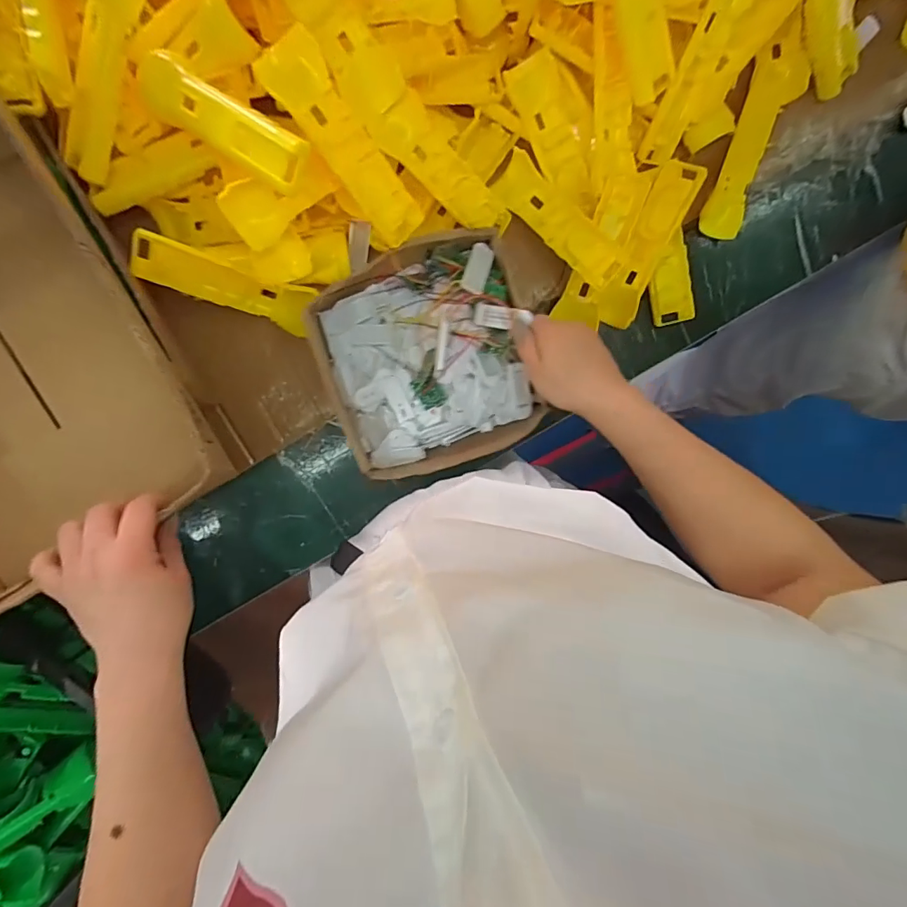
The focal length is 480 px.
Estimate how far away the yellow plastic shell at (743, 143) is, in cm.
52.5
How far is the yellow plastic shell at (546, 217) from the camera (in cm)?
48.8
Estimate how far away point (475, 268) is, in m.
0.46
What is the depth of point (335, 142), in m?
0.40
